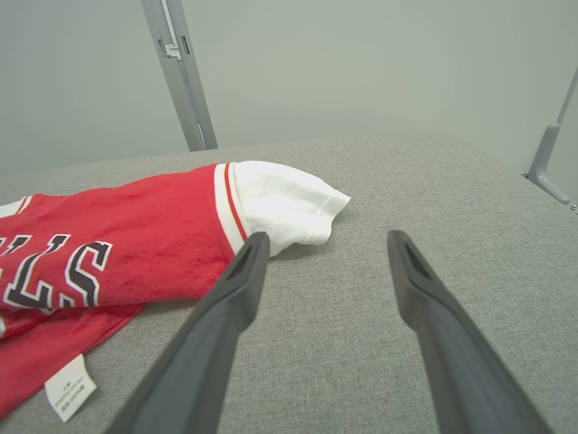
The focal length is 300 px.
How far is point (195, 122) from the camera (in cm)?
73.0
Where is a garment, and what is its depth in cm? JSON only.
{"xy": [53, 264], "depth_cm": 19.0}
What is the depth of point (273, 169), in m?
0.263
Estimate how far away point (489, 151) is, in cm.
87.8
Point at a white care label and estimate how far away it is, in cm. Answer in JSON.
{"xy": [69, 386], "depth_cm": 17.3}
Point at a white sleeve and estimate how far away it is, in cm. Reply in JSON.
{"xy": [291, 204], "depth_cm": 25.9}
